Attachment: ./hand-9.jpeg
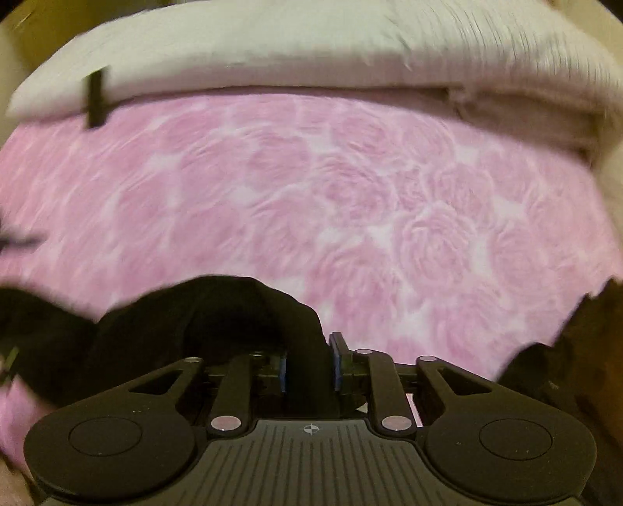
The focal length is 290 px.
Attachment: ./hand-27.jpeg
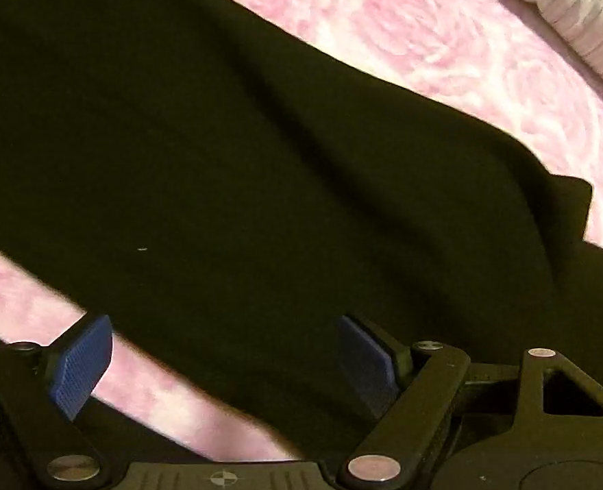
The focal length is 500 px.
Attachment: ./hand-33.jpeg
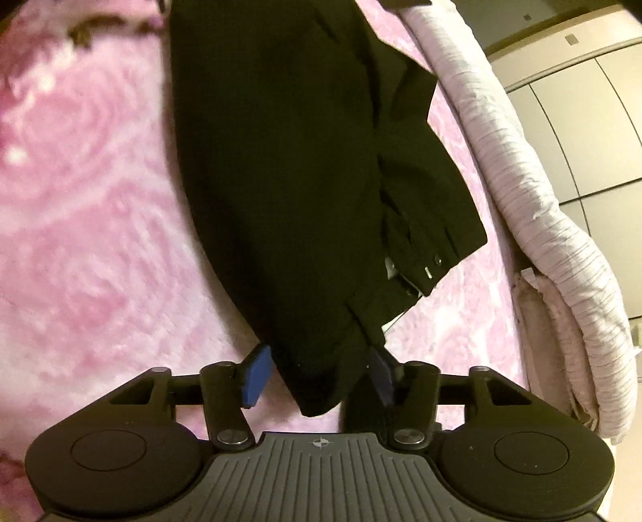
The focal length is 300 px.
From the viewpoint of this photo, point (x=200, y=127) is 0.172 m away.
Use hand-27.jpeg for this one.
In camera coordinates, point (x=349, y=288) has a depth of 0.295 m.
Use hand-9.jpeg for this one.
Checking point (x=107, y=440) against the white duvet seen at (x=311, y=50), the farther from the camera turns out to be the white duvet seen at (x=311, y=50).
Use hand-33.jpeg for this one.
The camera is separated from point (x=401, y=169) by 0.306 m.
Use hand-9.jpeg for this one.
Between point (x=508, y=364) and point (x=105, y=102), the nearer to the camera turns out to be point (x=508, y=364).
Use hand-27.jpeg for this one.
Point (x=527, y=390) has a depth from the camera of 0.081 m.
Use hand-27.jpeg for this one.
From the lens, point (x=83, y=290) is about 0.238 m away.
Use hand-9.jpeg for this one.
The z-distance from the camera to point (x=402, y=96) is 0.475 m.
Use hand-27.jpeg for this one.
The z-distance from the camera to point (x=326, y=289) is 0.289 m.
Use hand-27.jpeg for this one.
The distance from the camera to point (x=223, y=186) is 0.279 m.
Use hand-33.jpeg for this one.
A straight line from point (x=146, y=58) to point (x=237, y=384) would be 0.234 m long.
